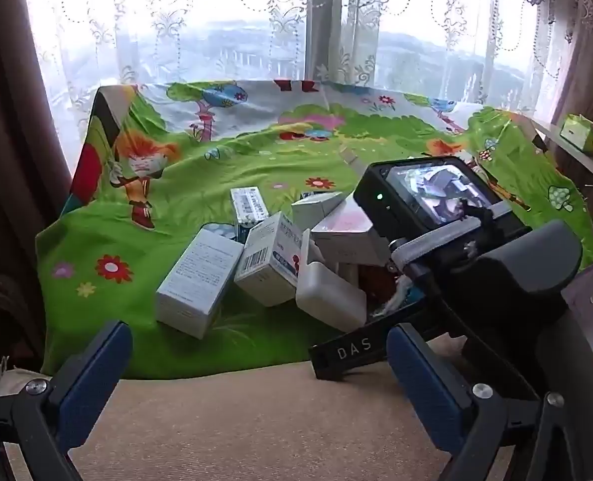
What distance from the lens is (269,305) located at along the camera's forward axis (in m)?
0.242

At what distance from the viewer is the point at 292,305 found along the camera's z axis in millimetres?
249

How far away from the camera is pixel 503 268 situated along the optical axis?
0.095 m

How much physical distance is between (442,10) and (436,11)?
0.82 inches

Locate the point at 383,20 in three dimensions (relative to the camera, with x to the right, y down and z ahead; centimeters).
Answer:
(23.8, -54.4, 60.4)

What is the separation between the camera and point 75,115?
1.679 ft

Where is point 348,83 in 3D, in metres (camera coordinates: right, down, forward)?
(0.141, -0.393, 0.696)

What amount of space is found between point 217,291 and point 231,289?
0.044 metres

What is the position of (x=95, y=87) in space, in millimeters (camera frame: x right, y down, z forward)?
(-433, -341, 508)

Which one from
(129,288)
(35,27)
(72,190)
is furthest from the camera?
(35,27)

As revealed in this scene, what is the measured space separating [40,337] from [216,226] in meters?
0.628

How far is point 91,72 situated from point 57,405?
713mm

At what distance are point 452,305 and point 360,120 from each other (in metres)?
0.597

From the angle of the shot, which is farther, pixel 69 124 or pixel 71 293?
pixel 69 124

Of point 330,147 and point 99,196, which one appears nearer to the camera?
point 99,196

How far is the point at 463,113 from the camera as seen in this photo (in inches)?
25.84

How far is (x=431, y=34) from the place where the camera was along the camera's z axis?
629 millimetres

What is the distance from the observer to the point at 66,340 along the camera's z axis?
17.4 centimetres

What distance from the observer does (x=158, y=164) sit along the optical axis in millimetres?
408

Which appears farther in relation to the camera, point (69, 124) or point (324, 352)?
point (69, 124)

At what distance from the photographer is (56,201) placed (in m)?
0.447

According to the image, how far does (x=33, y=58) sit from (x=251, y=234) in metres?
0.486

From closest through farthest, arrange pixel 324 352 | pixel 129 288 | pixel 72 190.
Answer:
pixel 324 352
pixel 129 288
pixel 72 190
